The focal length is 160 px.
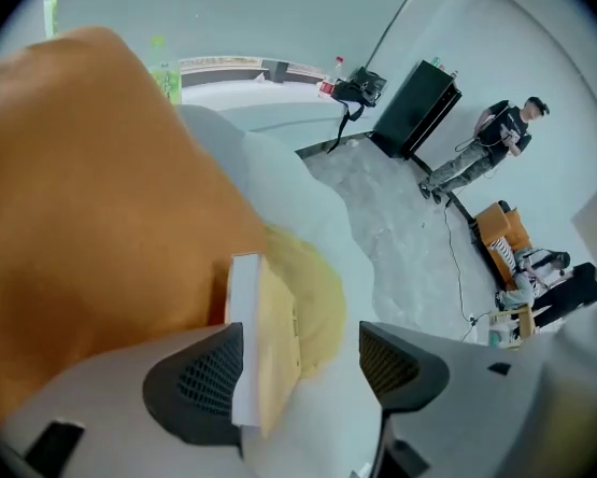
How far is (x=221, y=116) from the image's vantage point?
313 mm

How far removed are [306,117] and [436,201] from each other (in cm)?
169.4

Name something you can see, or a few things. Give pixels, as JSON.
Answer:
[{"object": "book", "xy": [269, 342]}]

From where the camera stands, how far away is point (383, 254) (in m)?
0.828

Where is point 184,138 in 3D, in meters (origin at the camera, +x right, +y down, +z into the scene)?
(-0.129, -0.115, 0.146)

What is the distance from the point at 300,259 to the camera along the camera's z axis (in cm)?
39.2

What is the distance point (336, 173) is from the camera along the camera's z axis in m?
1.027

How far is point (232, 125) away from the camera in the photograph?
34.3cm

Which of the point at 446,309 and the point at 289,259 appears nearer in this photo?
the point at 289,259

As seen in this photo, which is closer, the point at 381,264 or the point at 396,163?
the point at 381,264

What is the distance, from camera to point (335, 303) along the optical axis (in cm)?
37.9

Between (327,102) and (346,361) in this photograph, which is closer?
(346,361)

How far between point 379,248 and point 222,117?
0.883 m

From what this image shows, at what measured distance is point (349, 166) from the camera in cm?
113.1

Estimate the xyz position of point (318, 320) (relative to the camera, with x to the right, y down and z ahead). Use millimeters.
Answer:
(46, 182, 339)

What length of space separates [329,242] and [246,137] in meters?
0.367

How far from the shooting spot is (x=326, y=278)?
15.68 inches

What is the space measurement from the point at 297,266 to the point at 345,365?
0.266 m
